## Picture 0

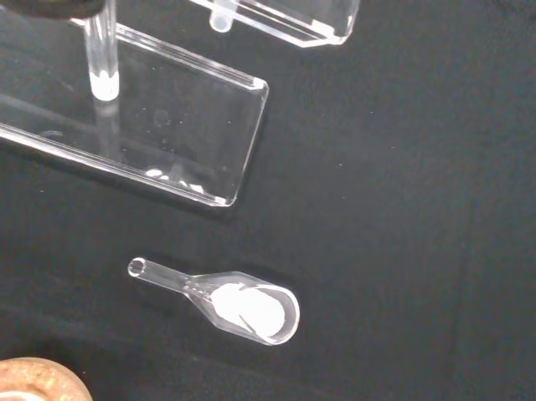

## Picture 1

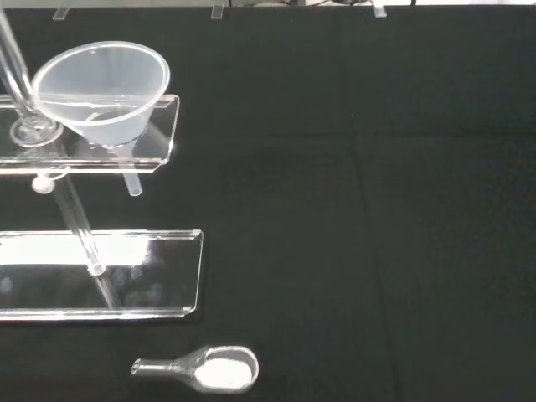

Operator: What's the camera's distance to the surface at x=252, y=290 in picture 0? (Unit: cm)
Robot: 31.1
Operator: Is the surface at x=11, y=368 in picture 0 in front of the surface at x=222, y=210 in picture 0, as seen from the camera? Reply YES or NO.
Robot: YES
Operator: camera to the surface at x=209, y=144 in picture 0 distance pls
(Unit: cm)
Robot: 34.2
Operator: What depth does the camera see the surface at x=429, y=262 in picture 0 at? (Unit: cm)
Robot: 36.7
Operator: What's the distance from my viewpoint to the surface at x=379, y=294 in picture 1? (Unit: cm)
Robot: 49.5
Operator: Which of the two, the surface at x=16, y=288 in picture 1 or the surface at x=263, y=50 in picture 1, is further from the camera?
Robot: surface at x=263, y=50 in picture 1
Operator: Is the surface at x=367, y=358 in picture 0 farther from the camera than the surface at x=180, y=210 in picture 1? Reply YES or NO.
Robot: NO
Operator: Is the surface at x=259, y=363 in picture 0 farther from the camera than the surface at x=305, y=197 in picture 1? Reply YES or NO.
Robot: NO
